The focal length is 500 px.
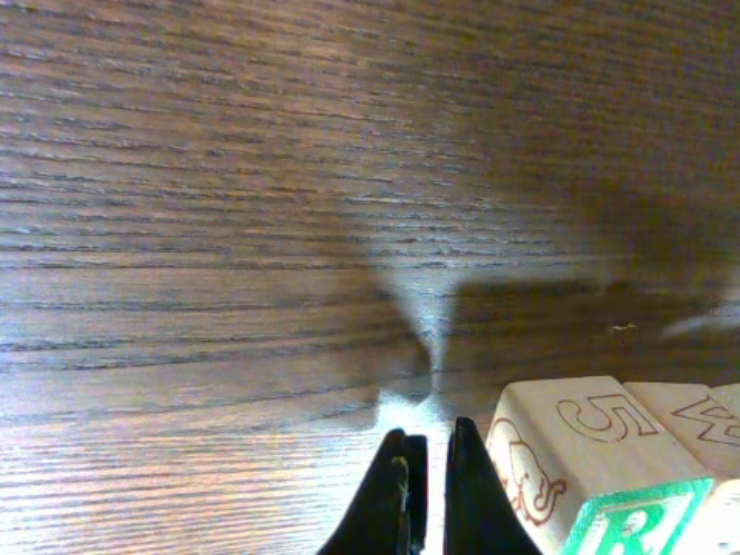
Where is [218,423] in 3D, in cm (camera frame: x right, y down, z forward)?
(-2.7, 2.6, 9.3)

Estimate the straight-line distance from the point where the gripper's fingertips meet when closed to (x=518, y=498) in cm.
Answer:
2.4

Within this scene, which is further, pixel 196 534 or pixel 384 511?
pixel 196 534

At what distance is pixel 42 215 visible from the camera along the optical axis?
0.236 ft

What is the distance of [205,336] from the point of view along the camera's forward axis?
0.279 feet

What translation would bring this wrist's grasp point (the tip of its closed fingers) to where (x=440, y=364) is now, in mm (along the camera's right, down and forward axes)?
(6, -17, 4)

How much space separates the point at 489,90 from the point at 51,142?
0.201ft

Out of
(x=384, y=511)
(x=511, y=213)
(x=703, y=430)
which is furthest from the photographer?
(x=703, y=430)

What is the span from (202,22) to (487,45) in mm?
40

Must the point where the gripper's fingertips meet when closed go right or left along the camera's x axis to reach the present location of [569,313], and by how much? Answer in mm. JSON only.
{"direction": "right", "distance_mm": 34}

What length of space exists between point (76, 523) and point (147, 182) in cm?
6.7

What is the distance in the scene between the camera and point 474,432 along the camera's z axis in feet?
0.283

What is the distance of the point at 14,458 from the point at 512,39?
0.342ft

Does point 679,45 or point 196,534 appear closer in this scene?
point 679,45

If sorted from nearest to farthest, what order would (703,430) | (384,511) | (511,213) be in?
(384,511), (511,213), (703,430)

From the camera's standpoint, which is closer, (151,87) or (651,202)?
(151,87)

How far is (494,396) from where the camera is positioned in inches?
4.21

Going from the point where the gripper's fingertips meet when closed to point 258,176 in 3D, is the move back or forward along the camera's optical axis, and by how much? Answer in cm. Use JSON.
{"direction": "back", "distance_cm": 2.0}

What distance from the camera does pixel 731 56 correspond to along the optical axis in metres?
0.083

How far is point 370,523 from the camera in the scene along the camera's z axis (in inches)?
2.44

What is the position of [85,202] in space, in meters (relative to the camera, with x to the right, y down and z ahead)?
(-0.039, -0.010, 0.072)

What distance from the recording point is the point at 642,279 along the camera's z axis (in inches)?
4.01

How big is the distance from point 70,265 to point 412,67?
0.187 ft

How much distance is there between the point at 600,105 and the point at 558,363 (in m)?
0.055

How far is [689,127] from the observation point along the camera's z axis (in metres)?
0.087

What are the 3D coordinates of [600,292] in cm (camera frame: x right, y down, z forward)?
(4.8, 0.3, 10.1)

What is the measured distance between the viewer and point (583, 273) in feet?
0.319
